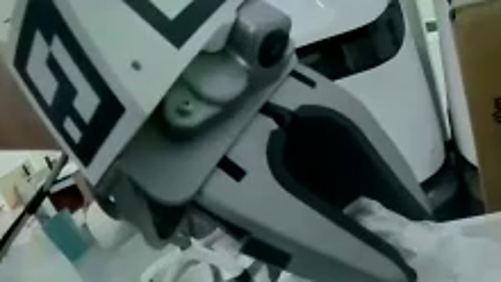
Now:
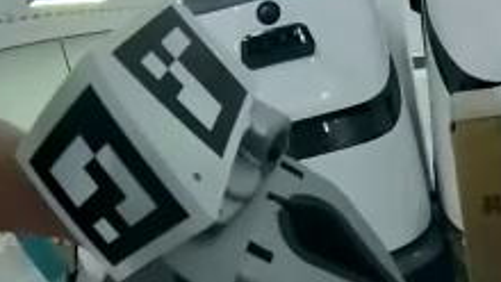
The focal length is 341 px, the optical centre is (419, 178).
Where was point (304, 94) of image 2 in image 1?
[298, 21]
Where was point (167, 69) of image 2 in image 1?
moved
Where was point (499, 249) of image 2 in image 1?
out of view
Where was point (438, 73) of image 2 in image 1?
out of view
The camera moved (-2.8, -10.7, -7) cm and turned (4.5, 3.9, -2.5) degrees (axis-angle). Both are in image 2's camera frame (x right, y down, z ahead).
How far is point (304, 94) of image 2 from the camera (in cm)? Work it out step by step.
Match in image 1: (298, 21)
Lens distortion: too large to triangulate
Depth by eye ≈ 77.1 cm
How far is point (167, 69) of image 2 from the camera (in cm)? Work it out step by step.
Match in image 1: it moved, so can't triangulate
Depth by eye ≈ 10.2 cm
